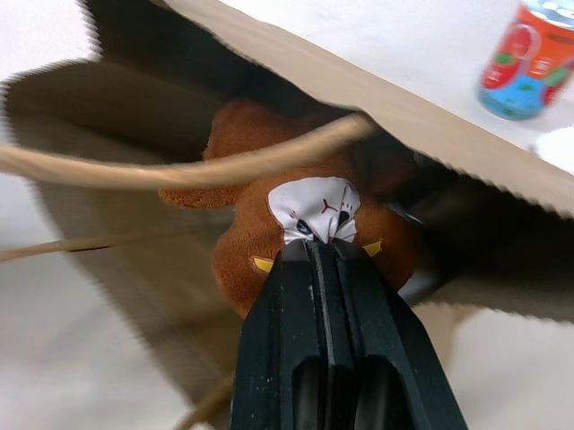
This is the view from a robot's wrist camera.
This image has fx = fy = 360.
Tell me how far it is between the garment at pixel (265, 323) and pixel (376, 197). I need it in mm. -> No garment visible.
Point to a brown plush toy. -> (246, 235)
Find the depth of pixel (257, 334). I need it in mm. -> About 62 mm.
